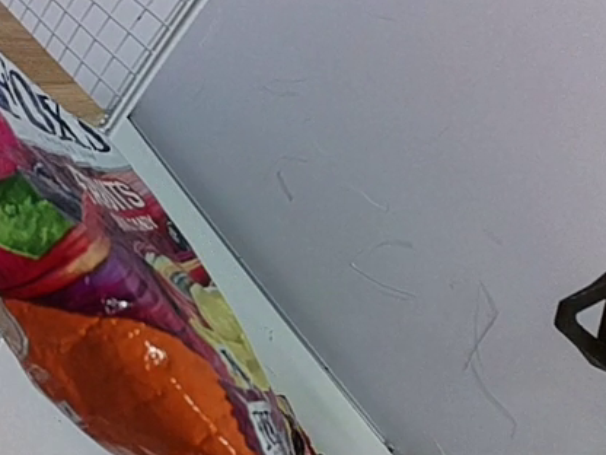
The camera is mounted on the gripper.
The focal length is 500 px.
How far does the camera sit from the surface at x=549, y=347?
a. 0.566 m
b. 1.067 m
a
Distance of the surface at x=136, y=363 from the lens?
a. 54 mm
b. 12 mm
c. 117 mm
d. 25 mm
a
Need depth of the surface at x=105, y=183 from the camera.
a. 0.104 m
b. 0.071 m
a
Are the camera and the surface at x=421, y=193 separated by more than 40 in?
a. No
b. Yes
a
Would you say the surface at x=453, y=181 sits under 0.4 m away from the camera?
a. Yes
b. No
b
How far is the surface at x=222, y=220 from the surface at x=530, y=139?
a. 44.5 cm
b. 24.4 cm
a
